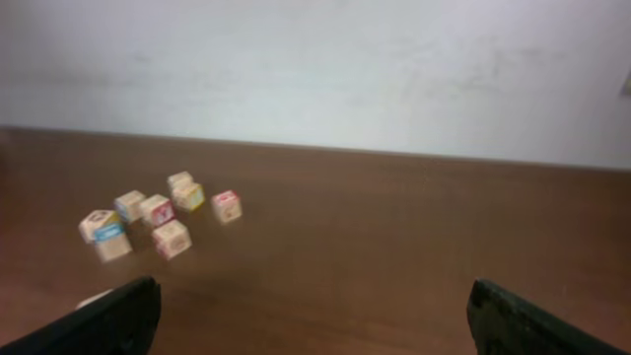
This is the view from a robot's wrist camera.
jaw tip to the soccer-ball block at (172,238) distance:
33.8 centimetres
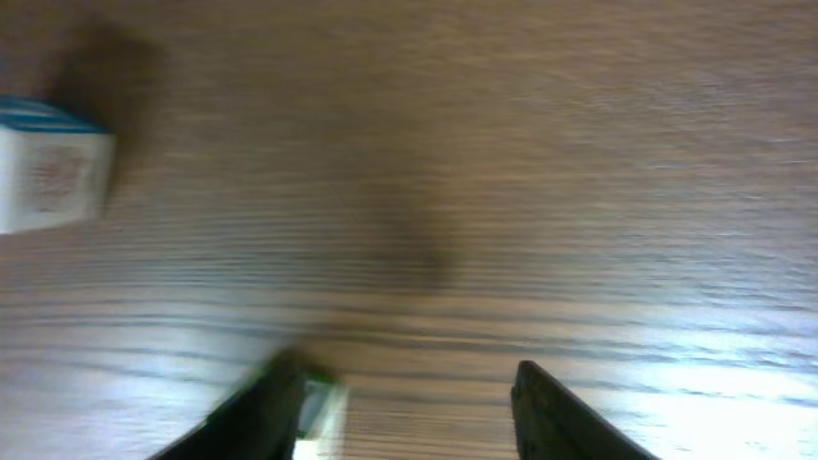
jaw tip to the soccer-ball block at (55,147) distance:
11.6 centimetres
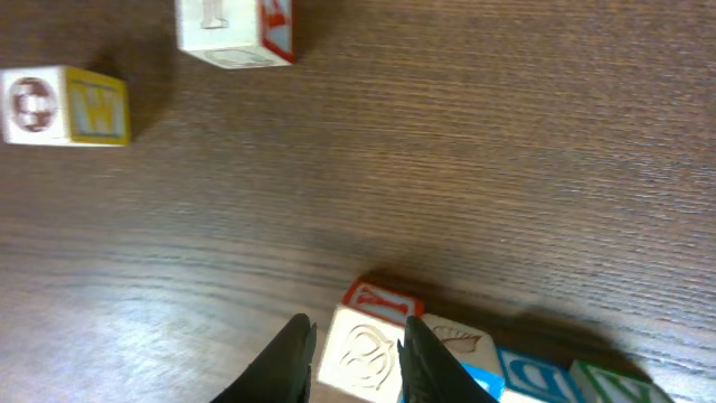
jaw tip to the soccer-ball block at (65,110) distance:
14.1 centimetres
